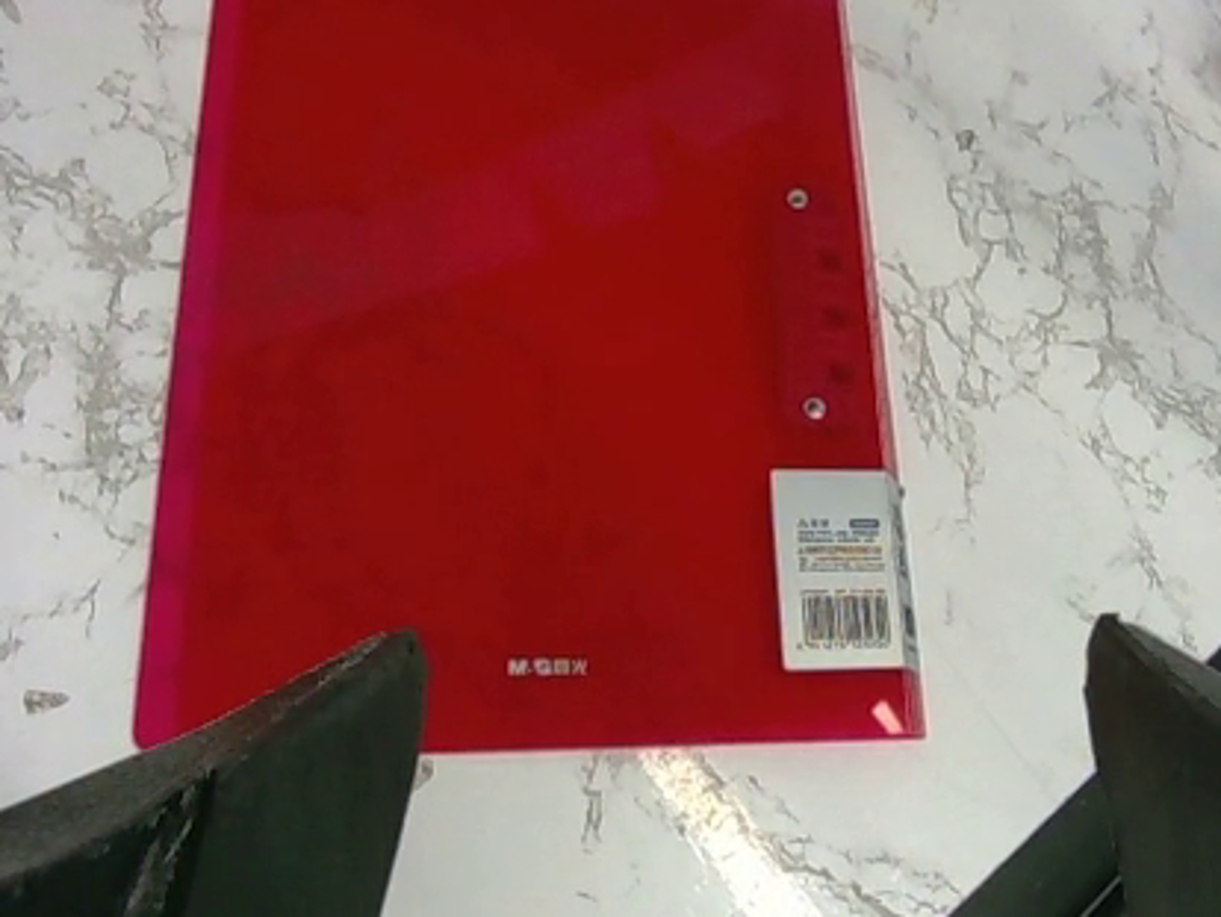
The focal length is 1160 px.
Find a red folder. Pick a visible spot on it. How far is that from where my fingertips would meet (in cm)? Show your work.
Where the fingertips would meet: pixel (749, 657), depth ≈ 14.9 cm
Red folder: pixel (526, 269), depth ≈ 40.6 cm
Forward = object depth - fingertip depth = 40.6 - 14.9 = 25.7 cm
Right of the fingertips ≈ -8.1 cm
Down from the fingertips ≈ -10.4 cm
Total distance = sqrt(forward^2 + right^2 + down^2) = sqrt(25.7^2 + (-8.1)^2 + (-10.4)^2) = 28.9 cm
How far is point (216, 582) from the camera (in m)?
0.343
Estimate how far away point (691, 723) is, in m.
0.371
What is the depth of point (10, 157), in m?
0.366
